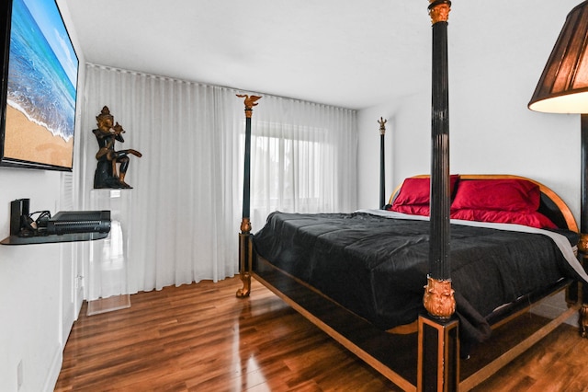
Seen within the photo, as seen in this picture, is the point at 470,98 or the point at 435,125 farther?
the point at 470,98

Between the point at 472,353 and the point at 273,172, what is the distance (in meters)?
3.12

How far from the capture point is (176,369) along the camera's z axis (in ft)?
6.14

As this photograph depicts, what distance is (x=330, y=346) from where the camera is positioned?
2117 millimetres

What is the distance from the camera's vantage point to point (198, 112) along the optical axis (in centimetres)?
354

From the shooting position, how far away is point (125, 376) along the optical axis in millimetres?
1803

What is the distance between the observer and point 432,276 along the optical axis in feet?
4.04

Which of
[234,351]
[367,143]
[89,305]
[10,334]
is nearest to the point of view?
[10,334]

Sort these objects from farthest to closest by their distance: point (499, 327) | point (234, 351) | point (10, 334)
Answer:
point (234, 351), point (499, 327), point (10, 334)

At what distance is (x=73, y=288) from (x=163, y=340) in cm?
100

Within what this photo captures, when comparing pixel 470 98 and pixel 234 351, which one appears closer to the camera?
pixel 234 351

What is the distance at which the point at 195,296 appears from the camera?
3086 mm

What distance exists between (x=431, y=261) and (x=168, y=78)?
10.9 feet

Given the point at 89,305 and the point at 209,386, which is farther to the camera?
the point at 89,305

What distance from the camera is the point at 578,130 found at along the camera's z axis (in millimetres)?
2629

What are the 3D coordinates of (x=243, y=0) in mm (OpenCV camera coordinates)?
(-336, -1288, 1959)

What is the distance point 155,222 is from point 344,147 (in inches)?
118

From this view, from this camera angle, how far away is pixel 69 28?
2121mm

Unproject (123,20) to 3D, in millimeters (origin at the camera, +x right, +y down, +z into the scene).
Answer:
(-1273, -1307, 2219)

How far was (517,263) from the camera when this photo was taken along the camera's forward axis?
5.88ft

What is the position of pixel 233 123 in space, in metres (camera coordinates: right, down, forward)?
(-0.77, -0.92, 3.79)

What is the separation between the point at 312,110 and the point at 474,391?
3.74 metres

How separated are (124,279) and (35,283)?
1791 millimetres
